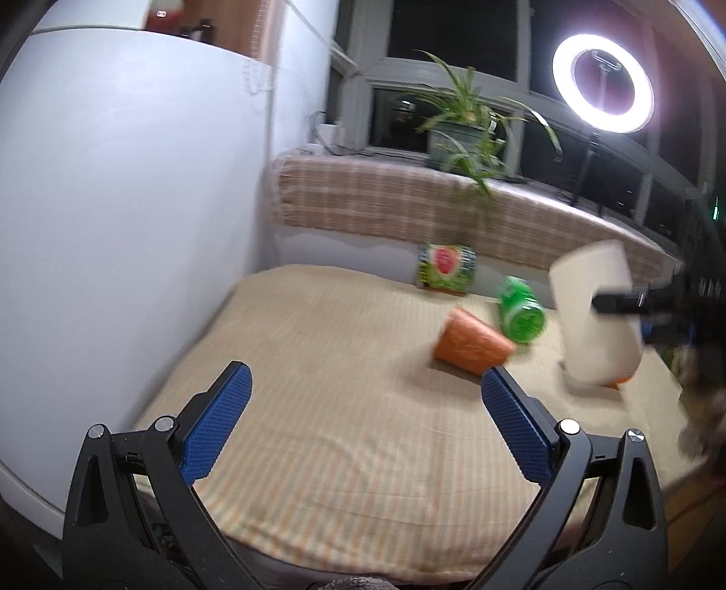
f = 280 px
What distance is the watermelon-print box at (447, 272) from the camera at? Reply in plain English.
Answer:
Its depth is about 45.1 centimeters.
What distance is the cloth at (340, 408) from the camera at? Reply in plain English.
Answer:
Its depth is about 25.6 centimeters.
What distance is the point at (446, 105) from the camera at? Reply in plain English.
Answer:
Its depth is about 51.0 centimeters.
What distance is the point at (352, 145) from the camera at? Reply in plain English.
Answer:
Its depth is about 108.9 centimeters.
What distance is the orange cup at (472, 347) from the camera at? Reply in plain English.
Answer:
Its depth is about 28.5 centimeters.
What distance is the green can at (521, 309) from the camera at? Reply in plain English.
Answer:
Its depth is about 34.8 centimeters.
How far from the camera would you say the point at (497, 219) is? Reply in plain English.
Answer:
Roughly 45.7 centimeters.
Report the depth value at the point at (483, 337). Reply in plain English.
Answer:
28.6 centimeters.
